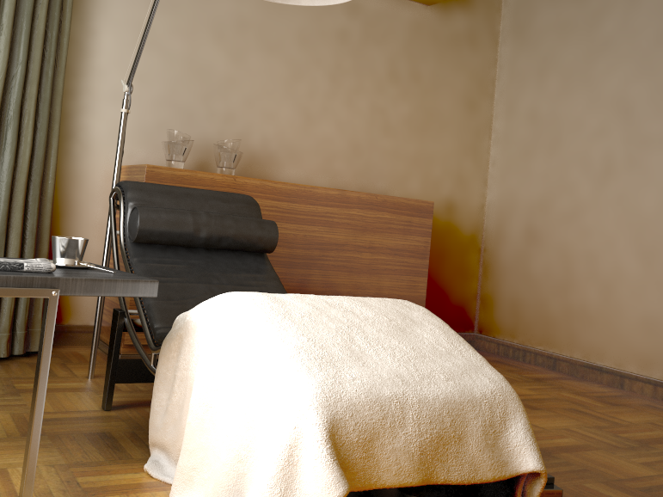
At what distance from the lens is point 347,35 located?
14.6 feet

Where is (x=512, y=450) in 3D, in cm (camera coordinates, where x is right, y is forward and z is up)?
(41, 178, -45)

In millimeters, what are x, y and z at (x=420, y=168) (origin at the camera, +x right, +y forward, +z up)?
(561, 4788, 509)

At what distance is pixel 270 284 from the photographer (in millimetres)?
2867

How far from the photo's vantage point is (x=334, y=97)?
14.5 feet

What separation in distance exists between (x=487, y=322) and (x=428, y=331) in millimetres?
3140

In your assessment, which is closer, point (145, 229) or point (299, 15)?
point (145, 229)

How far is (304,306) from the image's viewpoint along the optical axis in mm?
1926

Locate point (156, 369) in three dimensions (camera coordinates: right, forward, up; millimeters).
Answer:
(-529, 2354, -360)

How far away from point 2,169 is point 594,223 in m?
3.10

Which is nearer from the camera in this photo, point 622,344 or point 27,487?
point 27,487

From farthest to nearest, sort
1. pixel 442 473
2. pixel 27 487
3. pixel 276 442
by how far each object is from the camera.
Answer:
pixel 27 487 → pixel 442 473 → pixel 276 442

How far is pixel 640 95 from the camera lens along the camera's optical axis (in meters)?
4.09

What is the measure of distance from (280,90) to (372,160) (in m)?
0.74

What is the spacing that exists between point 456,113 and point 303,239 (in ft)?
5.34

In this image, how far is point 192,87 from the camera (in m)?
3.98

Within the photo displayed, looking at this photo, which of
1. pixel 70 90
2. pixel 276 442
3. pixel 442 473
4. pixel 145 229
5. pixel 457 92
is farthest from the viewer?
pixel 457 92

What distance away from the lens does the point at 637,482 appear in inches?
97.9

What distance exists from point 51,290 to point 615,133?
340 cm

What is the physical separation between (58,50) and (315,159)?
1.57 m

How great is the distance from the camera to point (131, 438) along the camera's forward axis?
2398mm

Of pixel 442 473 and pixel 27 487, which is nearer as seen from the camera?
pixel 442 473

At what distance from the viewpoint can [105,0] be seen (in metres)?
3.71
